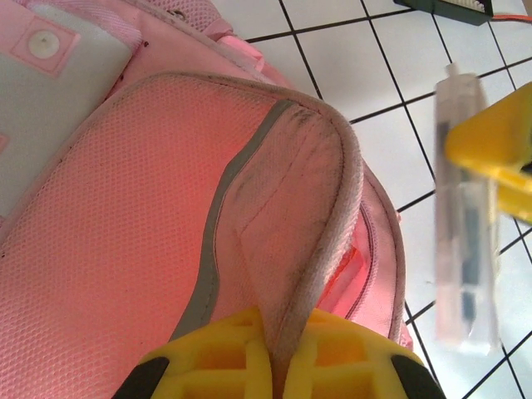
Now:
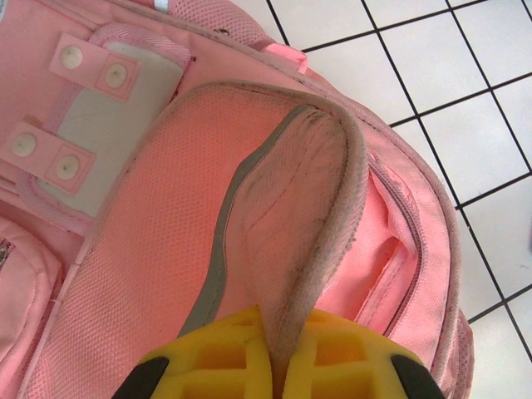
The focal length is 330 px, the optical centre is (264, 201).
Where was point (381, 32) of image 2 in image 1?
[298, 35]
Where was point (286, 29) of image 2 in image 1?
hidden
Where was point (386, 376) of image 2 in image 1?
on the gripper
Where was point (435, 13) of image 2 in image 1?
[353, 20]
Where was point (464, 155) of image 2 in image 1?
[378, 171]
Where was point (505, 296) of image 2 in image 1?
[412, 313]
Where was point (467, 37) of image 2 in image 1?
[383, 48]
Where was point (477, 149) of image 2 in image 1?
[391, 165]
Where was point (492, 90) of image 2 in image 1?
[405, 105]
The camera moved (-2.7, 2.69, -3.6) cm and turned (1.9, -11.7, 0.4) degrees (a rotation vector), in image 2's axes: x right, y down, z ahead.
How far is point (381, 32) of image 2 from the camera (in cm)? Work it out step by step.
In image 1: (298, 35)
Lens distortion: small
Corrected for the turn = (298, 35) rotated by (-1.9, 11.7, -0.4) degrees = (366, 41)
Parallax in x = 366 - 381 = -15 px
Pixels from centre = 366 - 264 = 102 px
Depth = (focal length * move right - pixels from centre * move ahead) / parallax = (330 * (-2.7) - 102 * (-3.6)) / (-15) = (-891 - (-367.2)) / (-15) = -523.8 / (-15) = 34.9 cm
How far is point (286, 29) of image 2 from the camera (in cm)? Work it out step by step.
In image 1: hidden, so can't triangulate
Depth by eye ≈ 32.2 cm
